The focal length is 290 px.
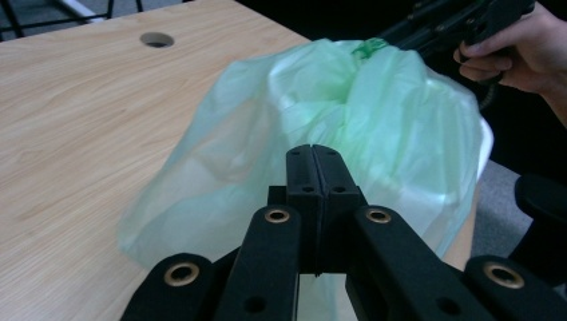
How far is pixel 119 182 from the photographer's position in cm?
27.2

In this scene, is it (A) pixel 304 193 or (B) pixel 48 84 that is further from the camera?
(B) pixel 48 84

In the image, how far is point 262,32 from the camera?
55.5 centimetres

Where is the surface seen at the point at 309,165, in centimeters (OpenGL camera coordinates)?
(0.9, -0.1, -9.5)

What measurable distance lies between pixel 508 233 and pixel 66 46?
154.3 centimetres

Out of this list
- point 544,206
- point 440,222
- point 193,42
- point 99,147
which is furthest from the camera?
point 193,42

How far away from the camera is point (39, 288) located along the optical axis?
0.666 feet

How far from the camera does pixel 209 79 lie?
415mm

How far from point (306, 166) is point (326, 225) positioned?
0.070ft

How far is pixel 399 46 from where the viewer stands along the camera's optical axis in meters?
0.261

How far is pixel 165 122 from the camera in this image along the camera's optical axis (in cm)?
33.8

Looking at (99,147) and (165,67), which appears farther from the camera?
(165,67)

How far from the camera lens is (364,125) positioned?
135mm

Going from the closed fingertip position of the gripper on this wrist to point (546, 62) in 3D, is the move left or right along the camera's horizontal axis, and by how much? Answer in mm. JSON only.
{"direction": "right", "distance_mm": 238}

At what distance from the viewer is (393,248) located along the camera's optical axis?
0.062m

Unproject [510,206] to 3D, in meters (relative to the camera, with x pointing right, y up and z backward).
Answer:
(1.034, -0.209, -1.314)

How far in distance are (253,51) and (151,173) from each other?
300 millimetres

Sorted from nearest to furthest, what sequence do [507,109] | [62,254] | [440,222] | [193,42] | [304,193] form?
1. [304,193]
2. [440,222]
3. [62,254]
4. [193,42]
5. [507,109]

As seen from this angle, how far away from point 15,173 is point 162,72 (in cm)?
20.8

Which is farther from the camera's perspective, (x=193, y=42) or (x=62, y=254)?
(x=193, y=42)

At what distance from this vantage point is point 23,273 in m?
0.207

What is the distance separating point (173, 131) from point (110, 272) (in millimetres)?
162

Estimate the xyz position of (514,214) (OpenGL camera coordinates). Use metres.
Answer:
(1.028, -0.240, -1.283)

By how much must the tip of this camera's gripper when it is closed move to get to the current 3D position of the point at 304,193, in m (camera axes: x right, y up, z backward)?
(-0.004, -0.001, 0.034)

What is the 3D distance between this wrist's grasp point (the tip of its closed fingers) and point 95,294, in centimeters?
19.6

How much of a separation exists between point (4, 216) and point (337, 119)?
0.271 metres

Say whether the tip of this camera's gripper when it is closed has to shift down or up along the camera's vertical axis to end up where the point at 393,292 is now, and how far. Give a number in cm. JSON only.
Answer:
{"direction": "down", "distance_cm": 1.7}
